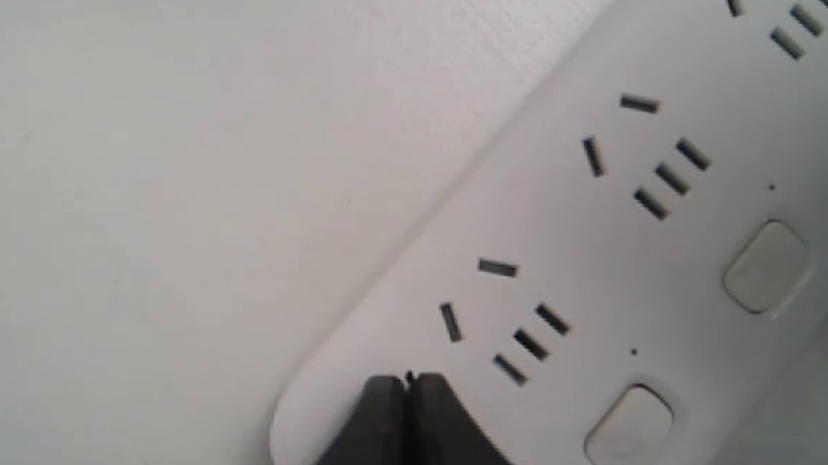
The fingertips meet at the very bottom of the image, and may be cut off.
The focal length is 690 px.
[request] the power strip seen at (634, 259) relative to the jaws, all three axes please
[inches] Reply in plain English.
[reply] Relative to the jaws and in their own frame, the power strip seen at (634, 259) is 1.6 inches right, 1.1 inches up and 0.7 inches forward.
